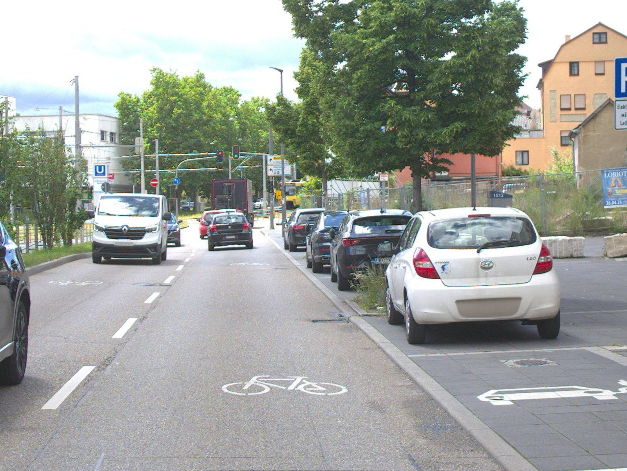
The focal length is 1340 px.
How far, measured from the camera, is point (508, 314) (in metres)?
14.5

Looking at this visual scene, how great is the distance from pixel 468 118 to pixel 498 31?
2.08m

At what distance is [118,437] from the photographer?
9.09 metres

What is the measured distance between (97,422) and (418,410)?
2.51m

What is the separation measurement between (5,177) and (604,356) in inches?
797

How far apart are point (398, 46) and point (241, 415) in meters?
9.67

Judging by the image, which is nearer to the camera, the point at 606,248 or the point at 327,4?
the point at 327,4

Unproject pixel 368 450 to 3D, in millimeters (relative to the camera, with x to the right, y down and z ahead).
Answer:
(363, 1399, 8849)

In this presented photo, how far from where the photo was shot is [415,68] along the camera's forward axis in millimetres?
19150

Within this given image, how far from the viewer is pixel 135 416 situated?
399 inches

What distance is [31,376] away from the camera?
38.5 ft

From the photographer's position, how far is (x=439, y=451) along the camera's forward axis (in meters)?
8.89

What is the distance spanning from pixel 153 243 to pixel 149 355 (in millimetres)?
22090

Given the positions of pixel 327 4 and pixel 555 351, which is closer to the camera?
pixel 555 351

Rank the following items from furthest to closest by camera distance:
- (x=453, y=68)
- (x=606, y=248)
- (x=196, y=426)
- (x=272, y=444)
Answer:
1. (x=606, y=248)
2. (x=453, y=68)
3. (x=196, y=426)
4. (x=272, y=444)

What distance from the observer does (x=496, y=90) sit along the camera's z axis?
62.2ft

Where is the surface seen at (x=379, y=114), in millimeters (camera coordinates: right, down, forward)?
(985, -1789, 20059)

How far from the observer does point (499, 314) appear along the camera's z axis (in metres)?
14.6

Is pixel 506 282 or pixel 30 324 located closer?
pixel 30 324

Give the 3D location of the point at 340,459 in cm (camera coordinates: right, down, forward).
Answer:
(17, 140, 849)

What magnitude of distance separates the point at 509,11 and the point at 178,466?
1427 centimetres

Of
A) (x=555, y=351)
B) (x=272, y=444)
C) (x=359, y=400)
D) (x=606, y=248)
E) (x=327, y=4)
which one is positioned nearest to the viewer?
(x=272, y=444)

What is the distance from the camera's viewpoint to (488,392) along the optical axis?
442 inches
